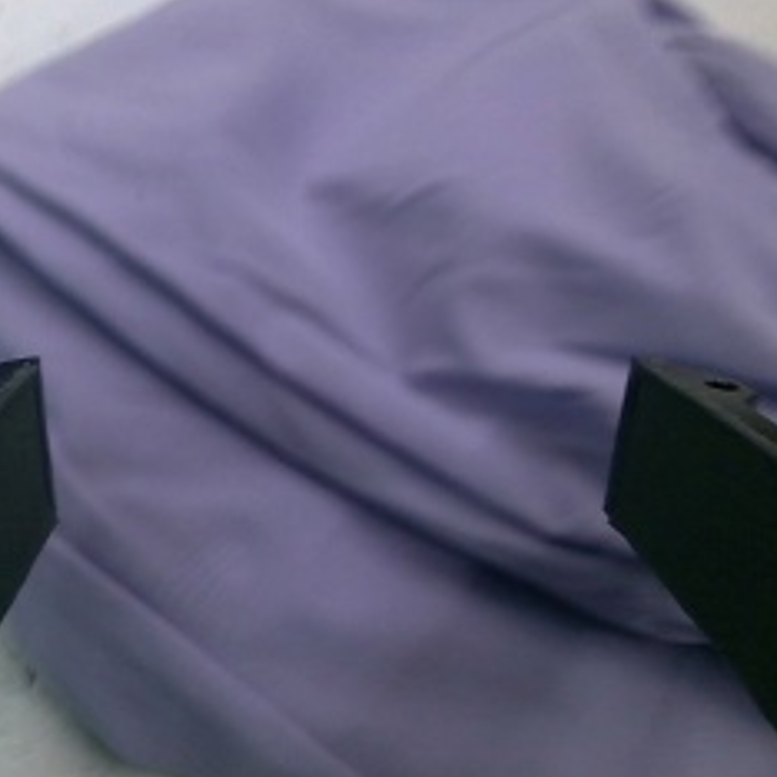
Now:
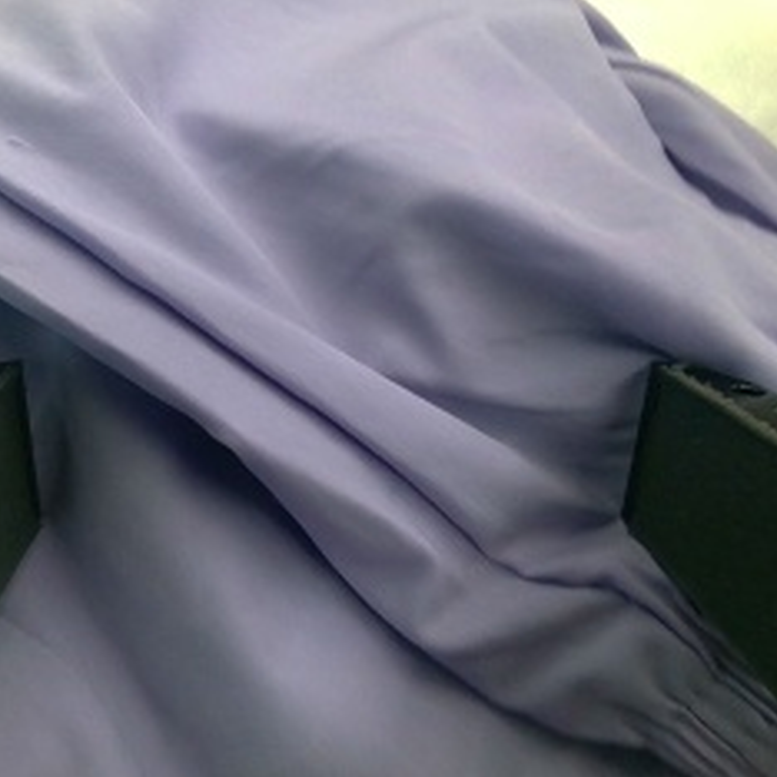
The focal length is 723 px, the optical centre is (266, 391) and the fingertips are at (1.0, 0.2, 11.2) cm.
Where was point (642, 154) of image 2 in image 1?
[694, 137]
